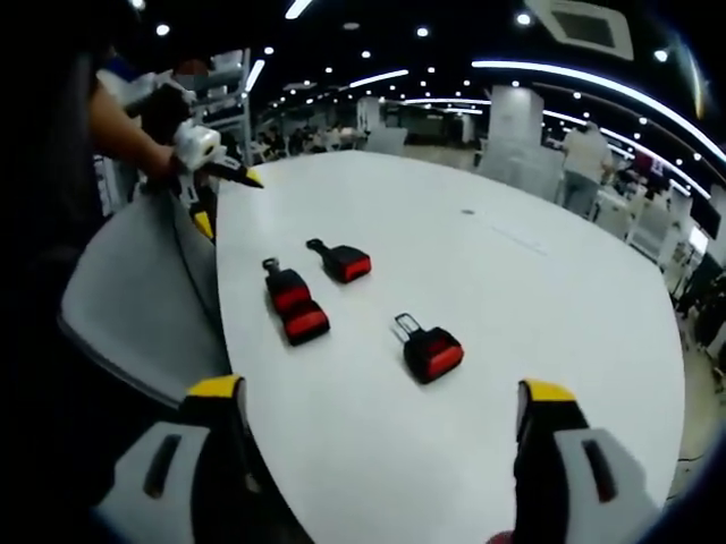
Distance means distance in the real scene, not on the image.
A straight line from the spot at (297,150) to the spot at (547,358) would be 17.2 ft long.
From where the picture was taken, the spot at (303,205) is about 2.1 ft away.
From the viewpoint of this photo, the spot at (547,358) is 0.7 ft away.
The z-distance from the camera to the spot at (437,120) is 15.4 ft.
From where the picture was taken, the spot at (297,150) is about 14.2 ft away.
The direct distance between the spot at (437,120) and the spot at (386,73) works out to 6.0 ft.
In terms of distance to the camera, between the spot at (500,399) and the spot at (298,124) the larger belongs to the spot at (298,124).
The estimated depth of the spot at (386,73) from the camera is 14.3 ft.
